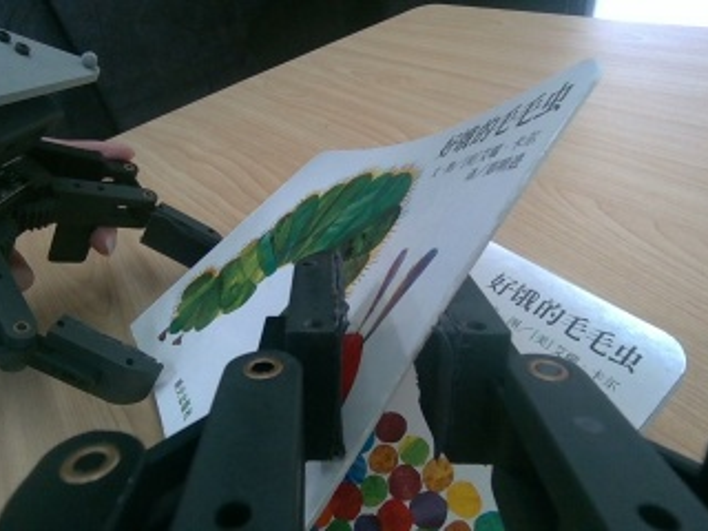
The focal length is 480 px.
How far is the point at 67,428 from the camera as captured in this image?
7.92 inches

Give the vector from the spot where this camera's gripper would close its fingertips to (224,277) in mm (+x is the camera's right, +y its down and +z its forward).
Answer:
(-62, -3, 98)

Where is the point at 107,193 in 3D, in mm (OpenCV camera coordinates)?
(-117, -34, 221)

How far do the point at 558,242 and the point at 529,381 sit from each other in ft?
0.61

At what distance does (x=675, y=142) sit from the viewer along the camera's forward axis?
0.933 ft

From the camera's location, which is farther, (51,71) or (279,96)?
(279,96)

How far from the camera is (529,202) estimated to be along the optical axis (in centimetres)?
26.5

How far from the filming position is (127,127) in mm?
1088

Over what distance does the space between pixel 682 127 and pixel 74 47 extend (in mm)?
1086

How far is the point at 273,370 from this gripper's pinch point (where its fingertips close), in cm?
4.6

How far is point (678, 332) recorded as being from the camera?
188 mm

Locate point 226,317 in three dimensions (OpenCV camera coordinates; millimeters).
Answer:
(-50, 20, 187)

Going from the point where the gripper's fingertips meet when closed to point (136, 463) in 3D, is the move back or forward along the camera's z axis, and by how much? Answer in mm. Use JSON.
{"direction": "back", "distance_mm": 59}

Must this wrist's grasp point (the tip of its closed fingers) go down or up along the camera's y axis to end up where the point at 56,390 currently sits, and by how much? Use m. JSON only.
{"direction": "down", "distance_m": 0.050}

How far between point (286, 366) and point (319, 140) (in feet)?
1.05

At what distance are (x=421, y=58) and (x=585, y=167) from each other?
9.59 inches

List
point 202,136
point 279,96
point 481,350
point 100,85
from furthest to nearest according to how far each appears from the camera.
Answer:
point 100,85
point 279,96
point 202,136
point 481,350

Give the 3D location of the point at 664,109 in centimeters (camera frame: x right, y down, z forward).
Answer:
(20.0, -10.0, 31.5)

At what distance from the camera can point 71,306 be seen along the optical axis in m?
0.27

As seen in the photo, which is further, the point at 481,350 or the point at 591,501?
the point at 481,350

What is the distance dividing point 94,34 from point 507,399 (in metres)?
1.18

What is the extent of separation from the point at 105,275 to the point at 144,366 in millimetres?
137

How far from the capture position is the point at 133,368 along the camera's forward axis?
0.17 m

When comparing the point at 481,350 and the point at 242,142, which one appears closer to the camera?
the point at 481,350

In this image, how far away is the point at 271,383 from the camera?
0.218ft

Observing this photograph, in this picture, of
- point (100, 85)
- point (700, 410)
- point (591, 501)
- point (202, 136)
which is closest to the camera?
point (591, 501)

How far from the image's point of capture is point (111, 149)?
247mm
